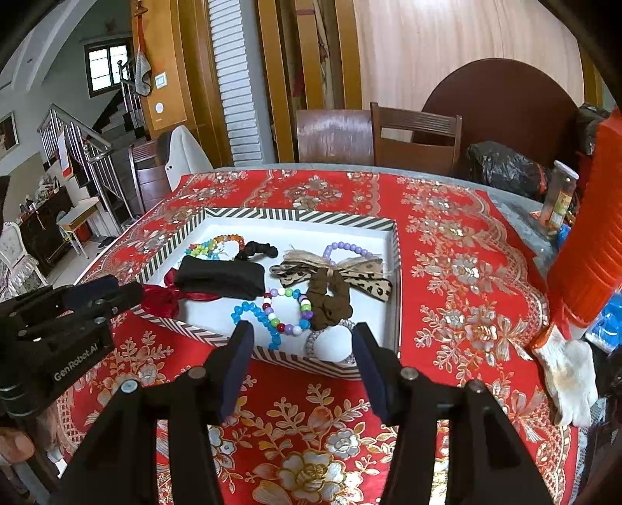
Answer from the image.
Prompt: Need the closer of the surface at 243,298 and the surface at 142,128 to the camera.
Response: the surface at 243,298

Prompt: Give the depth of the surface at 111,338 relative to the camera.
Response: 92 mm

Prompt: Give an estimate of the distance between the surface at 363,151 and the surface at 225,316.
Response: 910 mm

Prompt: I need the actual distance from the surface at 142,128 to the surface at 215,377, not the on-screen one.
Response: 4067 mm

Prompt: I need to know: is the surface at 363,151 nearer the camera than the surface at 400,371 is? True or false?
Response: false

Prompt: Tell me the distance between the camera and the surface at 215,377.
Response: 76 mm

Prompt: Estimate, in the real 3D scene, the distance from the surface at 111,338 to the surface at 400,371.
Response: 138 mm

